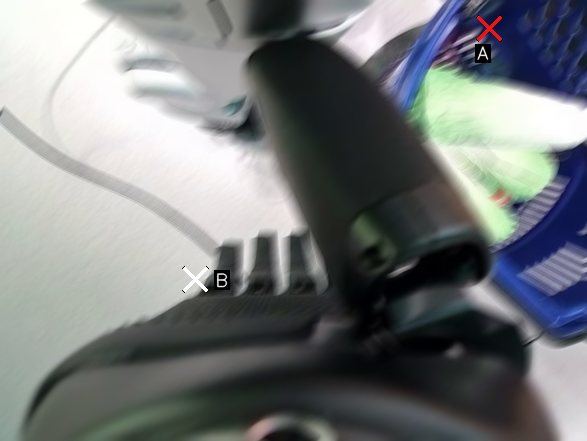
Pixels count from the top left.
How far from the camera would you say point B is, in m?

0.643 meters, roughly.

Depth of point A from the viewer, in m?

0.403 meters from the camera.

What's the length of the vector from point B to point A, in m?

0.701 meters

